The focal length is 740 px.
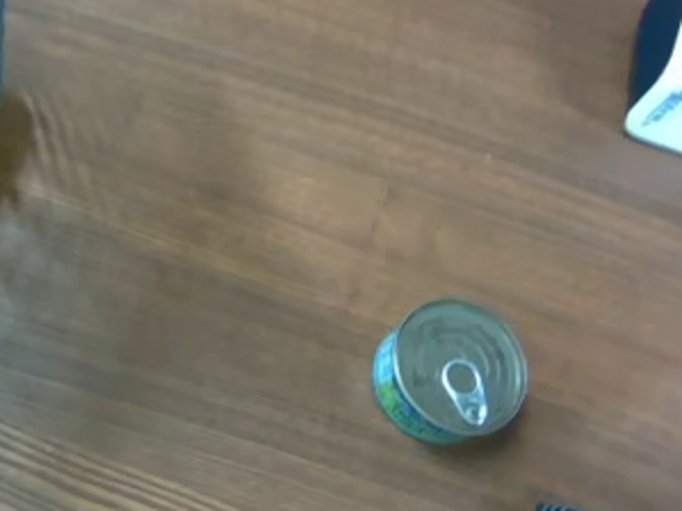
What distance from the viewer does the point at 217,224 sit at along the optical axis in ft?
1.43

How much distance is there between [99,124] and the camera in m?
0.44

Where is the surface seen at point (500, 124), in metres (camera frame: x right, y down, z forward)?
(0.103, -0.087, 0.533)

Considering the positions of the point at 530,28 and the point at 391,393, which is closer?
the point at 391,393

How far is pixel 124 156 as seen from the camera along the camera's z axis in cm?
43.6

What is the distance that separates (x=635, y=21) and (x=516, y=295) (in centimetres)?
26.1

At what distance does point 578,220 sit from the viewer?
0.52 m

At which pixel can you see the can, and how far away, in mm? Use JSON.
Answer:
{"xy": [452, 372], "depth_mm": 407}

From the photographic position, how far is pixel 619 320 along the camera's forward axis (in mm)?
494

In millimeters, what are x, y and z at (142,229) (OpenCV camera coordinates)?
(-115, -16, 420)

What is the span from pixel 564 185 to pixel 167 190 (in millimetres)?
262

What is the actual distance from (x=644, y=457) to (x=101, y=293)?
0.32m

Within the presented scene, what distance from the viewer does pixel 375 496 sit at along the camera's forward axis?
399mm

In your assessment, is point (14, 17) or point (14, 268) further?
point (14, 17)

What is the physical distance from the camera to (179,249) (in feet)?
1.39

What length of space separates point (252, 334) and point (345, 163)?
0.13m

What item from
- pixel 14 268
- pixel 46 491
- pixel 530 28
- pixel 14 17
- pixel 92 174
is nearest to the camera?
pixel 46 491

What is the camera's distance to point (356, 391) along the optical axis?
42.0 cm
